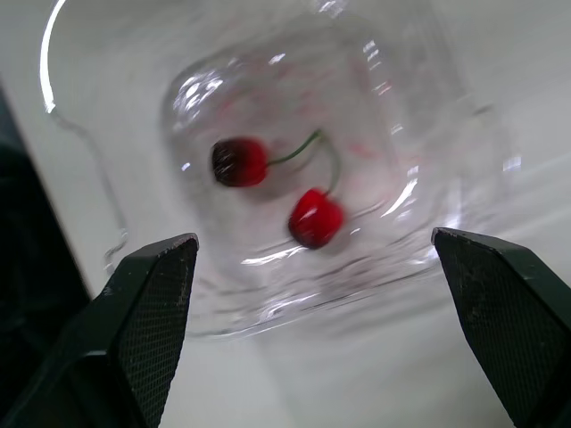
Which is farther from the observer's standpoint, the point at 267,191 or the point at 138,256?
the point at 267,191

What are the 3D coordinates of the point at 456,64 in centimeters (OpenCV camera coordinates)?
(9.0, -7.8, 18.1)

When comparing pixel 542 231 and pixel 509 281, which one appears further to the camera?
pixel 542 231

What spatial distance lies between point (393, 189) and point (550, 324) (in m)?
0.141

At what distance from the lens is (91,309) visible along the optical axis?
61 mm

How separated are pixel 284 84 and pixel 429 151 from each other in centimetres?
9.0

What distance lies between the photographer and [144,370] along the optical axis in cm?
6.3

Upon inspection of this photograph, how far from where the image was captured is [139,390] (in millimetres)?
61

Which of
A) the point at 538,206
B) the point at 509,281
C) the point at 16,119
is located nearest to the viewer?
the point at 509,281

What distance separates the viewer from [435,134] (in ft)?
0.618

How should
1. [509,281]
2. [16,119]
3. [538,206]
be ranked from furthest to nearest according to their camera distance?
[16,119]
[538,206]
[509,281]

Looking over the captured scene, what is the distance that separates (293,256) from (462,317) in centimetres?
12.5

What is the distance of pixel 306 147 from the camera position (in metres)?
0.199

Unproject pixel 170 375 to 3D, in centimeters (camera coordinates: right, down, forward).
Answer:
(-2.5, 3.6, 7.6)

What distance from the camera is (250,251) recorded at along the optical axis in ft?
0.682

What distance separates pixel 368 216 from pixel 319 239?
3.4cm

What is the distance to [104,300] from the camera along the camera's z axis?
0.063m

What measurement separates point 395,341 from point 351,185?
92mm

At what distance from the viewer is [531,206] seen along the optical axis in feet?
0.591

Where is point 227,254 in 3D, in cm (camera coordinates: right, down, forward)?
(-3.5, 2.5, 21.0)

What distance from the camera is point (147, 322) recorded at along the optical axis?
6.6cm

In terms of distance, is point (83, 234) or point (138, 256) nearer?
point (138, 256)

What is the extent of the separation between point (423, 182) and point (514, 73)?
69 millimetres
